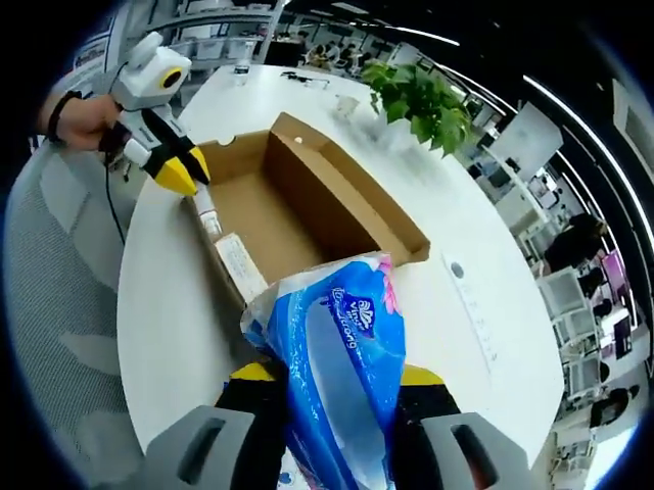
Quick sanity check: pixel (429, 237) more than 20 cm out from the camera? Yes.
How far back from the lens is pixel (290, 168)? Its depth is about 29.6 cm.
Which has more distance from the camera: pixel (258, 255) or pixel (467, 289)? Pixel (467, 289) is more distant.
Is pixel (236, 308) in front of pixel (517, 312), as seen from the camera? Yes.
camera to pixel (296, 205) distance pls 32.2 cm or so.
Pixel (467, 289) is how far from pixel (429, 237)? ~14.0 cm
